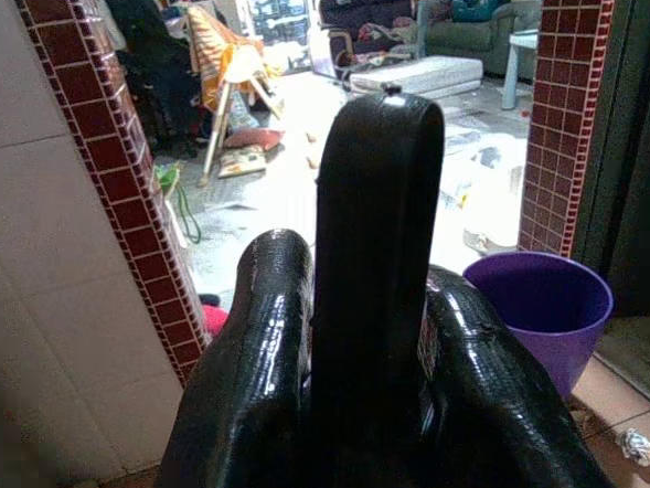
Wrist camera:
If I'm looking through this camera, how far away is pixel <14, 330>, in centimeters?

approx. 73.3 cm

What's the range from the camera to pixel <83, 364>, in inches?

approx. 31.8 in

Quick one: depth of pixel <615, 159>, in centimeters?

approx. 97.2 cm

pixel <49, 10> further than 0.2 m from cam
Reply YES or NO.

YES

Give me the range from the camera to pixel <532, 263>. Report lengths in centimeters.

approx. 96.8 cm

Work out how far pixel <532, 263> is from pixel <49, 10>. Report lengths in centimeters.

approx. 94.1 cm

